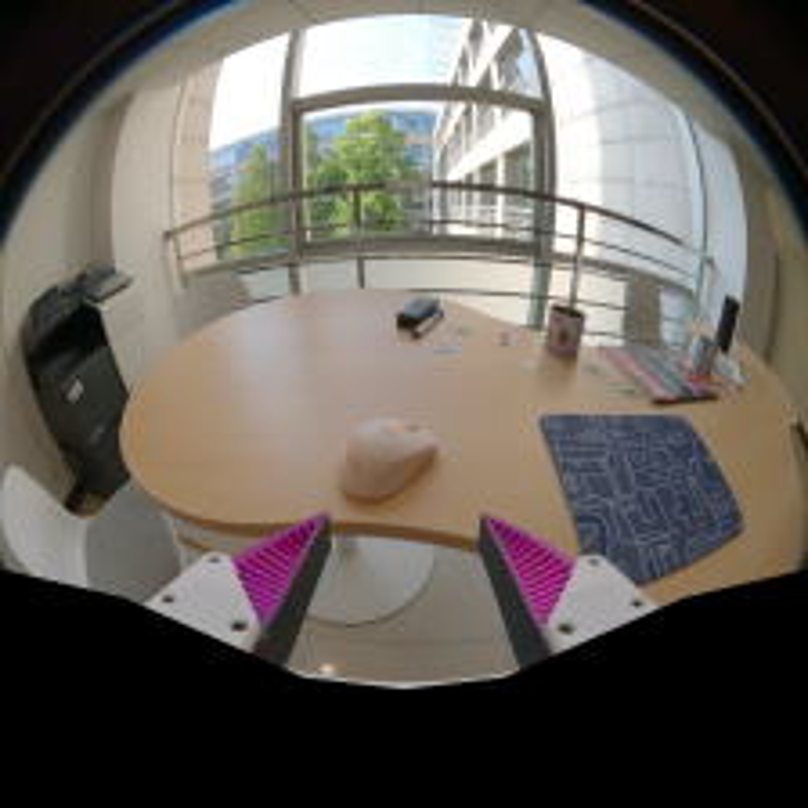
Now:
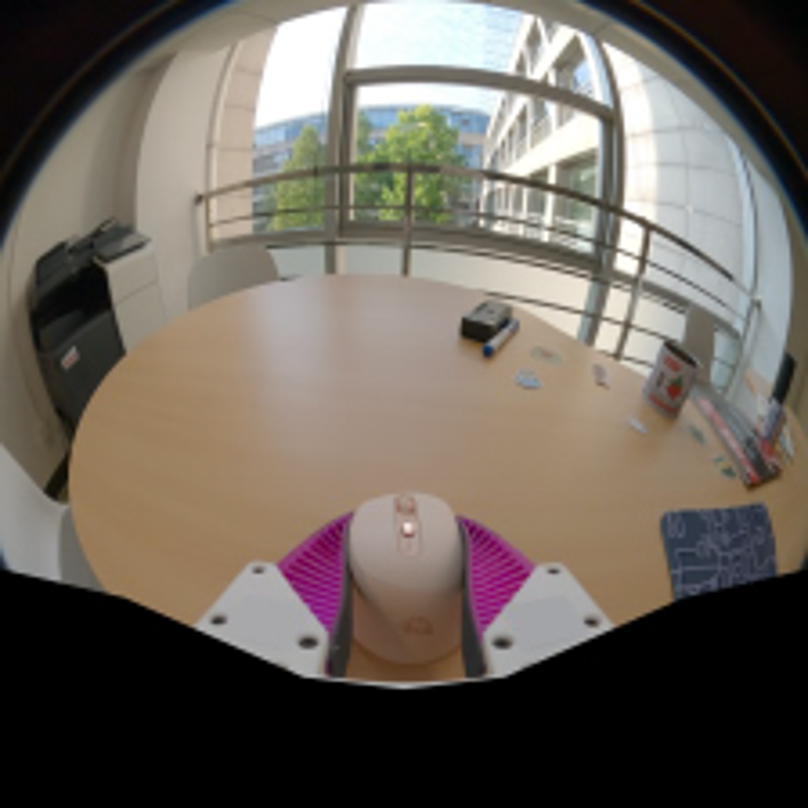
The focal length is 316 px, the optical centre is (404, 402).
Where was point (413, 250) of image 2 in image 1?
[366, 262]
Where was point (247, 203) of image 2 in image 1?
[212, 235]
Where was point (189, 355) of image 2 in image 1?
[202, 365]
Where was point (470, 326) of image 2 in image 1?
[402, 318]
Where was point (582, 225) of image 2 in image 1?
[521, 216]
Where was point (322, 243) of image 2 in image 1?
[285, 265]
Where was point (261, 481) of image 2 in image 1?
[275, 422]
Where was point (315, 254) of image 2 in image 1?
[280, 275]
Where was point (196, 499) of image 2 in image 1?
[235, 438]
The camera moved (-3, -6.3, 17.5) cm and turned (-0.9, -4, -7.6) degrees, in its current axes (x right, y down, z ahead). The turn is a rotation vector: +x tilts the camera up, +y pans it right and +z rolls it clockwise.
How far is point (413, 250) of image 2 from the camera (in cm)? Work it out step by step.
Same point in image 1: (366, 262)
Lens distortion: too large to triangulate
Estimated depth ≈ 151.4 cm
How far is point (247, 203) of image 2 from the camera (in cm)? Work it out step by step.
Same point in image 1: (212, 235)
Lens distortion: too large to triangulate
Estimated depth ≈ 149.0 cm
